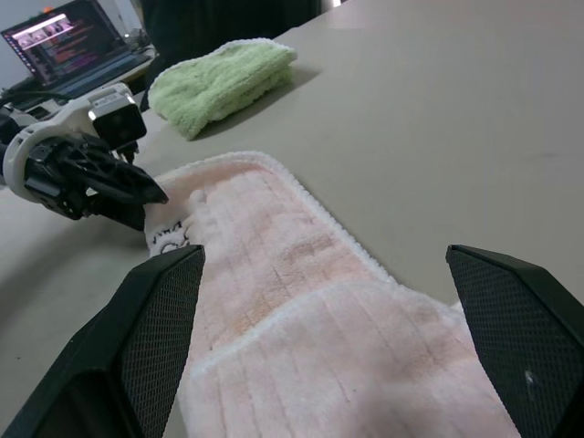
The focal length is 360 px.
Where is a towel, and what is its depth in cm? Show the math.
Location: (203, 88)
Opposite edges: (160, 115), (281, 44)
Span in the image = sqrt((281 - 160)^2 + (115 - 44)^2) = 140 px
Actual span ≈ 17.8 cm
Depth = focal length * actual span / span in the image = 360 * 17.8 / 140 = 45.8 cm
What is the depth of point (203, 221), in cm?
26.7
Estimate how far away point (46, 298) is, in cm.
27.9
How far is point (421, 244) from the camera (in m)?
0.193
